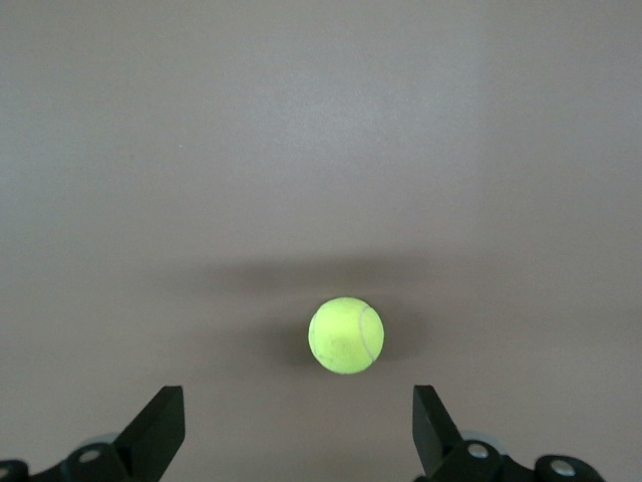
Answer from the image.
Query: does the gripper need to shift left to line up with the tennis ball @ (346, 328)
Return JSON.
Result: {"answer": false}
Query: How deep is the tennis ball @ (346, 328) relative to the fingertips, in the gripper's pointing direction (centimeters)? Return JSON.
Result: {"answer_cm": 15.2}
